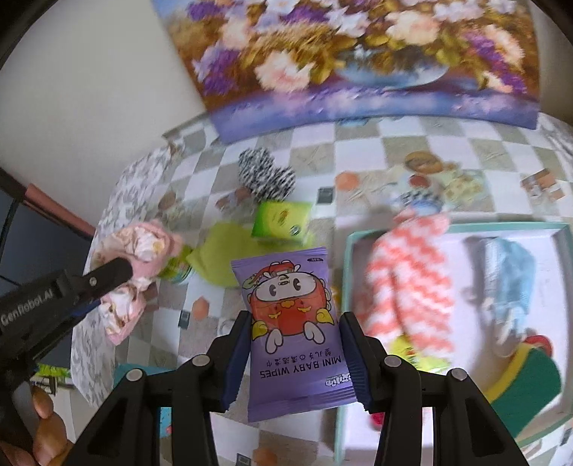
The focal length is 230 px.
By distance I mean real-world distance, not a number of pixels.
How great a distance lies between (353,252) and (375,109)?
233mm

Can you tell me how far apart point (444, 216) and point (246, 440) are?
12.05 inches

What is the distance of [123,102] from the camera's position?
1.392 feet

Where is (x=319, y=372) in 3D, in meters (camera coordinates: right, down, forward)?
(0.016, 0.066, 0.096)

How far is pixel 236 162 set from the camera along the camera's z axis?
1.228ft

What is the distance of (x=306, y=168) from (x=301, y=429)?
1.040 feet

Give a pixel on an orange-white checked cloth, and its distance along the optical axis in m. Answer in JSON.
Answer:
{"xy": [411, 284], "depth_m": 0.160}

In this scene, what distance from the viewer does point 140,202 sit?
0.461 m

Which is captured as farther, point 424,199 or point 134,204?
point 134,204

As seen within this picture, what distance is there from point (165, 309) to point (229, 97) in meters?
0.351

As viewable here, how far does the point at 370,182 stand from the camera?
26.3 cm

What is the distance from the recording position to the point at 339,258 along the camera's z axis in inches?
9.38

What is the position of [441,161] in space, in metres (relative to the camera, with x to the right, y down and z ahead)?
(0.196, -0.096, 0.239)

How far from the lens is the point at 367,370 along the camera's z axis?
67mm

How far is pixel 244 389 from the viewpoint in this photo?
209 millimetres

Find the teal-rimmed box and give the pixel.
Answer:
[566, 231]

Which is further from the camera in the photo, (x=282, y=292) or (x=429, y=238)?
(x=429, y=238)

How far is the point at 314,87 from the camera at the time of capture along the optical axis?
0.979 ft

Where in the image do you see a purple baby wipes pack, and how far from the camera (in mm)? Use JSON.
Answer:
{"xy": [293, 329], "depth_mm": 105}

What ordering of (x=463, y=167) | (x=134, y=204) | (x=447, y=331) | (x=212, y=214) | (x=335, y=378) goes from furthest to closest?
(x=134, y=204)
(x=212, y=214)
(x=463, y=167)
(x=447, y=331)
(x=335, y=378)
